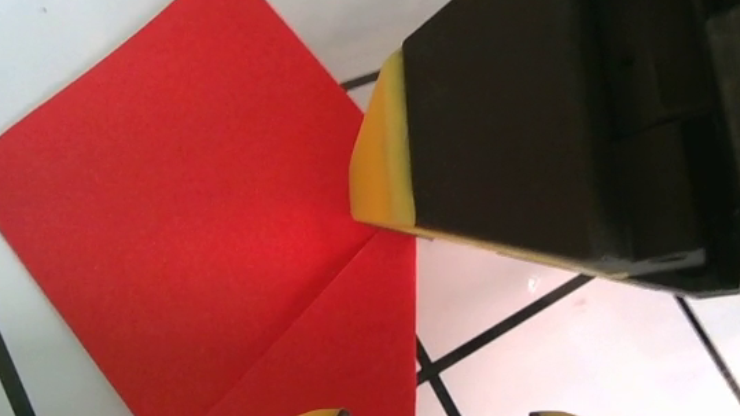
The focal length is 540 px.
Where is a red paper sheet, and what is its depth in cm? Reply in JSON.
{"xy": [175, 203], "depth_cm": 16.3}
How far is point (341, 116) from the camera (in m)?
0.186
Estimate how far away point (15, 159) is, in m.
0.154
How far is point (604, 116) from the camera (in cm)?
8.5
